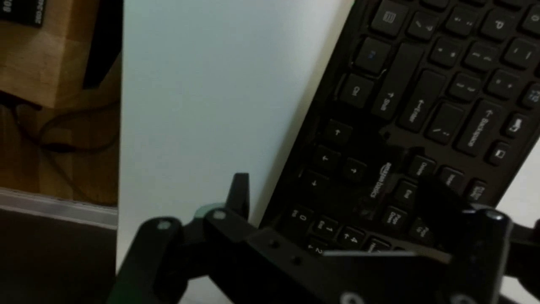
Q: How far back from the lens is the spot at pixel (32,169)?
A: 112.1 centimetres
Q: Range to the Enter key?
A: 19.3 centimetres
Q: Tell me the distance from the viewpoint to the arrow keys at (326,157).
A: 21.0 centimetres
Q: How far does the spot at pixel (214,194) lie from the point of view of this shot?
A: 24.3 centimetres
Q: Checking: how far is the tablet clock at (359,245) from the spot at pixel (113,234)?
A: not in the image
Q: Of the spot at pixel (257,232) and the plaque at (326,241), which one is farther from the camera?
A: can't see any plaque
